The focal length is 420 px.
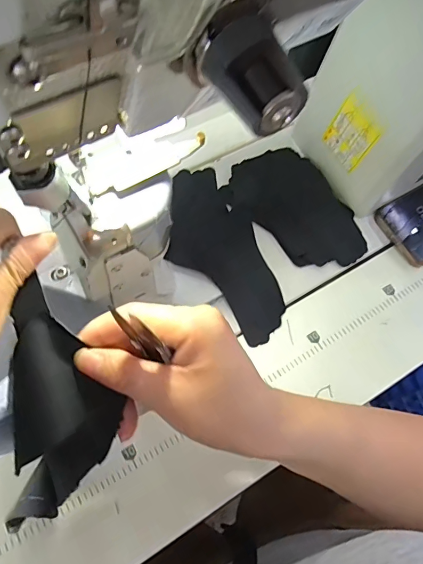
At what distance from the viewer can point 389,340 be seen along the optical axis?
0.42 metres

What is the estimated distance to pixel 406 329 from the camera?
43.1cm

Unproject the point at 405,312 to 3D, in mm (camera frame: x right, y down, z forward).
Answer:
(200, 31, 435)

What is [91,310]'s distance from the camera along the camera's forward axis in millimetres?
304

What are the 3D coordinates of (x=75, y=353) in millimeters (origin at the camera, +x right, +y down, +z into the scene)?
(-75, 39, 234)

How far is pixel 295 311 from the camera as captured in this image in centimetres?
41.8

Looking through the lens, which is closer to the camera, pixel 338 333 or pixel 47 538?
pixel 47 538

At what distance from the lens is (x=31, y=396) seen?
0.22 metres

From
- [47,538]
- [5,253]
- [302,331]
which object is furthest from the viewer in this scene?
[302,331]

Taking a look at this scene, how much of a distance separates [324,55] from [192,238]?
21.4 cm

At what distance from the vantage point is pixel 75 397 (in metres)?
0.23

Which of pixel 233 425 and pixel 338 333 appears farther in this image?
pixel 338 333

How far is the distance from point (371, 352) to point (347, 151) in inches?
7.87

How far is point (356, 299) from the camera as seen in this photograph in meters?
0.43

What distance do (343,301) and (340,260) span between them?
4.3 centimetres

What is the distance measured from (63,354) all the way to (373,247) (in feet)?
1.13

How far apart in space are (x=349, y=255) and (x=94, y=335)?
298 millimetres

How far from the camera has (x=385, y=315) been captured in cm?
42.9

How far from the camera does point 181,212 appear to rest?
1.414 ft

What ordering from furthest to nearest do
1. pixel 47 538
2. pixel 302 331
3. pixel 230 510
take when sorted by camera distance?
pixel 230 510 → pixel 302 331 → pixel 47 538

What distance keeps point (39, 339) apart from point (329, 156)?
0.35 m

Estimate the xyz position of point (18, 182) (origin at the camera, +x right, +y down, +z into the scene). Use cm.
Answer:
(-8.7, -4.5, 19.1)

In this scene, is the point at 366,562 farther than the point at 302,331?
No
